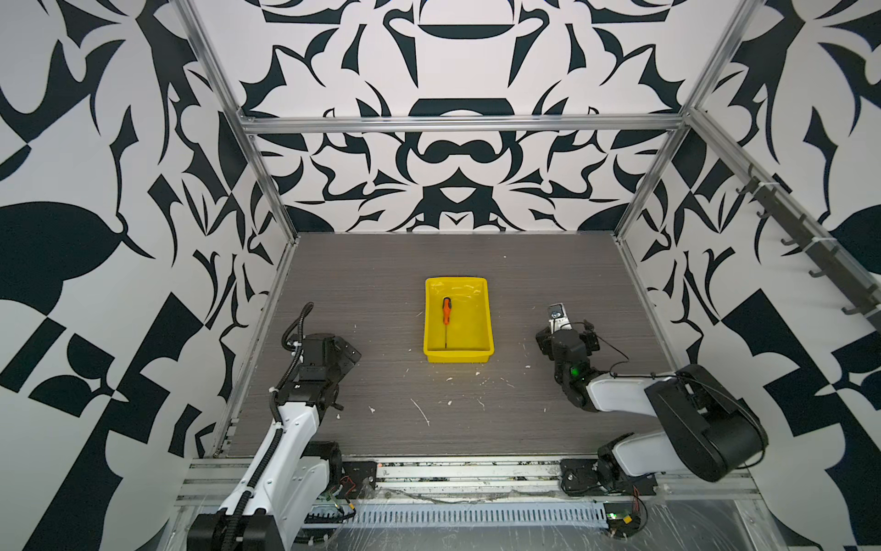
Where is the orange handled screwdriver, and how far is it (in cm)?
(446, 305), 101.8 cm
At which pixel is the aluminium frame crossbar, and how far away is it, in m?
(245, 123), 0.931 m
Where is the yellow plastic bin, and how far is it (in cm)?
(457, 325), 99.6 cm
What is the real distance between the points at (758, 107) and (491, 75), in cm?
58.4
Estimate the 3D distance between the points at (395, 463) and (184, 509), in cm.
43.9
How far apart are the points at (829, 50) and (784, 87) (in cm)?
9.2
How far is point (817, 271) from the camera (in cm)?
58.7
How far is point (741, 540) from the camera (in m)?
0.702
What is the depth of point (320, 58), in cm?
83.8
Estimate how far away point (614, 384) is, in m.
0.607
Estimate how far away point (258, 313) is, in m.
1.082
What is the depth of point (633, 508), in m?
0.723
